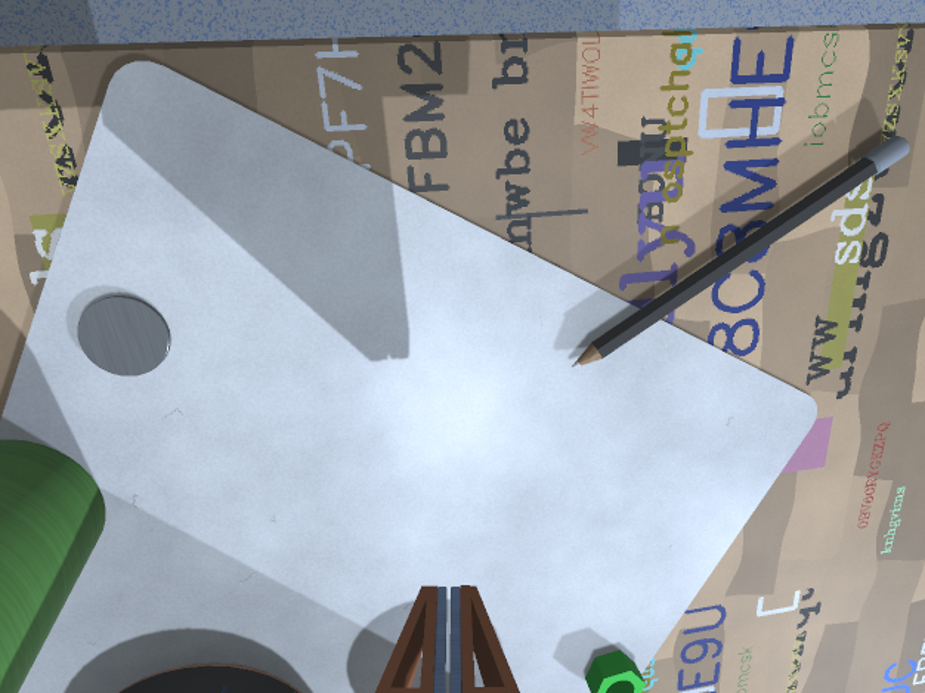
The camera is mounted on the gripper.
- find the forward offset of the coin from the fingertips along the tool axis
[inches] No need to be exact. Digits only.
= 2
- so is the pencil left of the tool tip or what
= Nope
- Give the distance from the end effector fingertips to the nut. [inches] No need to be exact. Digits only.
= 6
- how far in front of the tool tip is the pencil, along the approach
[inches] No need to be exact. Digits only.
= 3
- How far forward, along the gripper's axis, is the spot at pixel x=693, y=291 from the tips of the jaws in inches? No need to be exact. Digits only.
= 3
